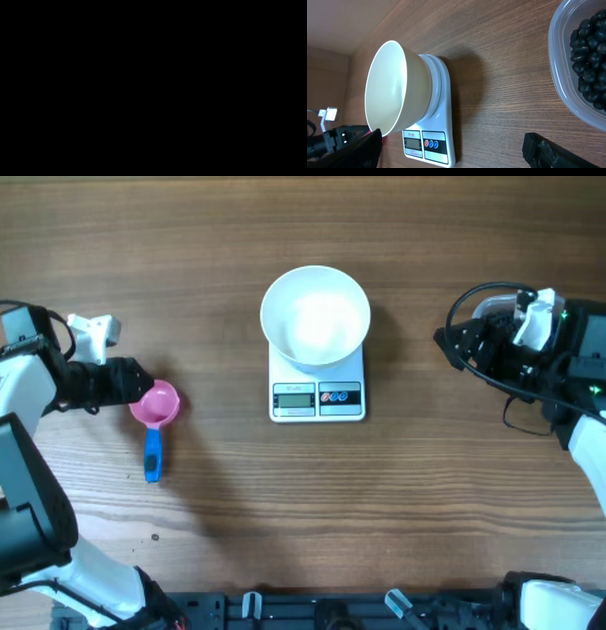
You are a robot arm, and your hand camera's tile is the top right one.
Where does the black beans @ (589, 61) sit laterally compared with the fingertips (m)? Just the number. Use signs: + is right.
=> 0.109
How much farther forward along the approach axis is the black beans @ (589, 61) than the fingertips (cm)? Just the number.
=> 4.7
